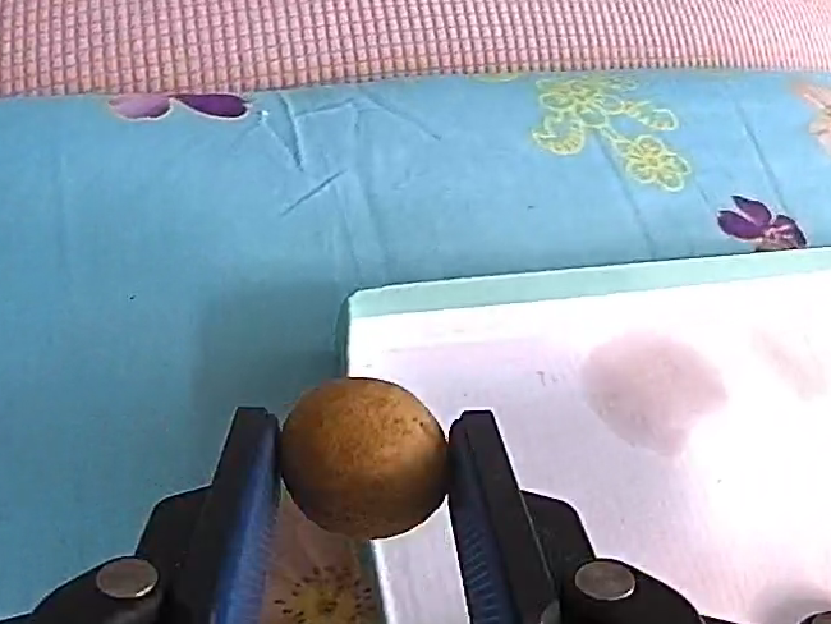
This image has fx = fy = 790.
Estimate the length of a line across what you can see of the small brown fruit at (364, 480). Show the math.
True span ≈ 2.5 cm
Opposite edges: (364, 377), (364, 541)
Span in the image = 541 − 377 = 164 px
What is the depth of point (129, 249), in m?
0.271
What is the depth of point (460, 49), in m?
0.399
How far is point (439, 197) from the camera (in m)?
0.306
